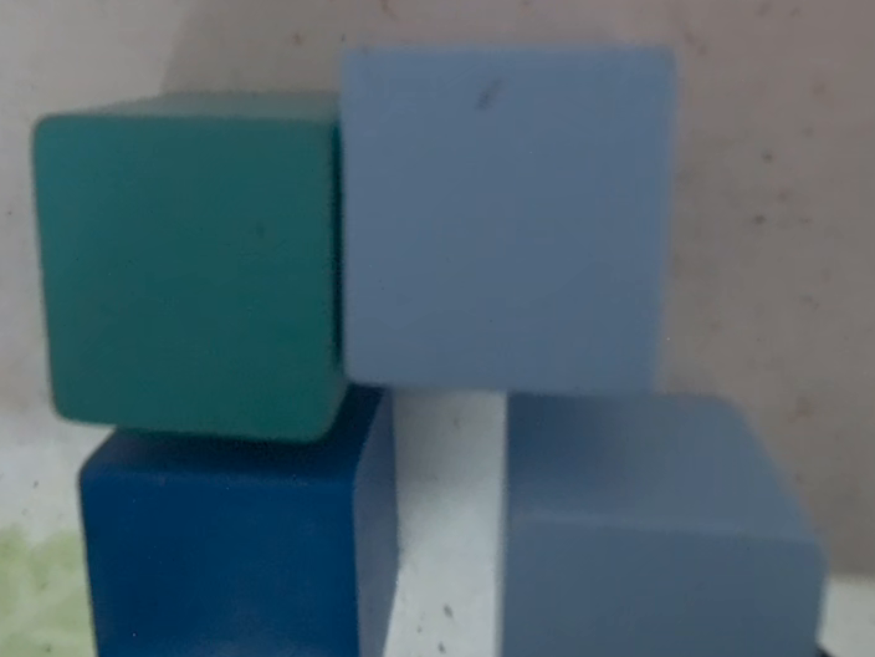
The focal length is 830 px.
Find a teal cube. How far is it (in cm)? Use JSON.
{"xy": [185, 191], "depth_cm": 8.0}
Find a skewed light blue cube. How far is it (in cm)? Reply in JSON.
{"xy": [665, 564], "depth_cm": 7.6}
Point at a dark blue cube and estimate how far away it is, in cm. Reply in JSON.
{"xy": [235, 538], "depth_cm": 8.7}
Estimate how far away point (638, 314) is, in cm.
7.6
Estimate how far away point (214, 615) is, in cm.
8.9
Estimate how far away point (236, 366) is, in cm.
8.3
